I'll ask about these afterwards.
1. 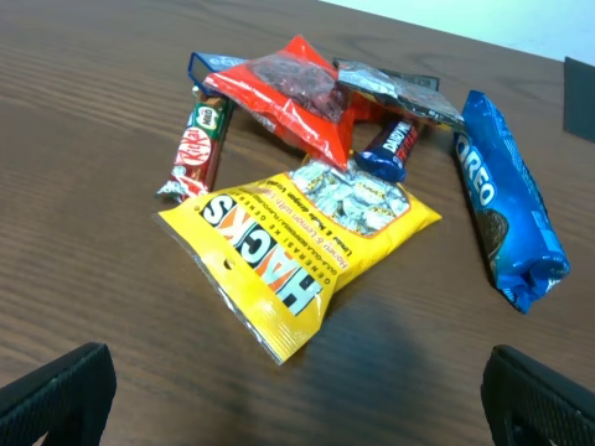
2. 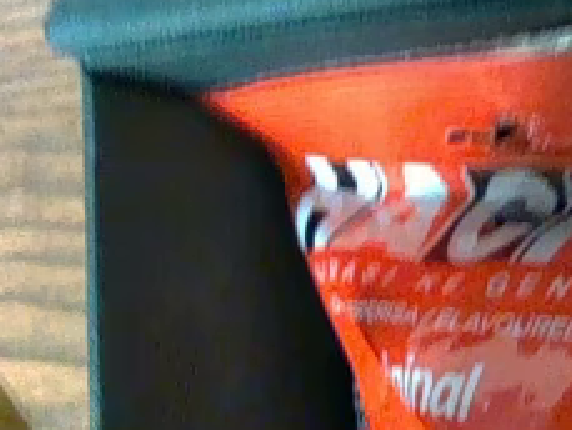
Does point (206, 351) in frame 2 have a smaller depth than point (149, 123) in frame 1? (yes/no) Yes.
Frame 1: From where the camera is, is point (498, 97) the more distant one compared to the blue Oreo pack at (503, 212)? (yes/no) Yes.
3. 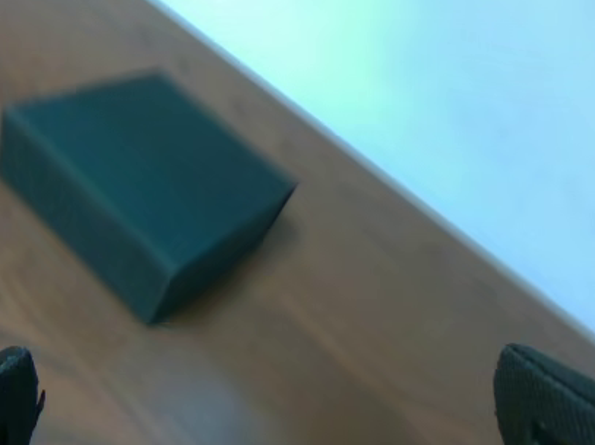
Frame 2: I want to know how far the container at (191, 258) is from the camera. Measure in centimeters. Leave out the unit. 14.5
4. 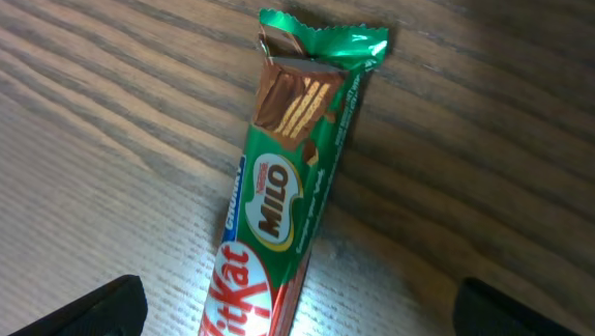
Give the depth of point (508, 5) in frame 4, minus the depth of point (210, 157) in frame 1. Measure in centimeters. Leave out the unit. -18.4
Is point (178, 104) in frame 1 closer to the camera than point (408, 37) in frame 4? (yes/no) No.
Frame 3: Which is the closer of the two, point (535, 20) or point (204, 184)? point (204, 184)
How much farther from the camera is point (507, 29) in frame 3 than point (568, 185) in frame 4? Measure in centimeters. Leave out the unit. 51.7
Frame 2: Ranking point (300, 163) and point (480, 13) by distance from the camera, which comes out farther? point (300, 163)
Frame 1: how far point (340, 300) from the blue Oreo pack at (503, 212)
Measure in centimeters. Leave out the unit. 12.8
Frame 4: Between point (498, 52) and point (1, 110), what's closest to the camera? point (498, 52)
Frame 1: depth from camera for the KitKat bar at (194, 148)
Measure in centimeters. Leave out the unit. 28.5
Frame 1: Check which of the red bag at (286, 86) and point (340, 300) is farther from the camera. red bag at (286, 86)
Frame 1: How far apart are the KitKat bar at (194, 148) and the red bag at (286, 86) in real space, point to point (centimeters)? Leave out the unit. 7.9
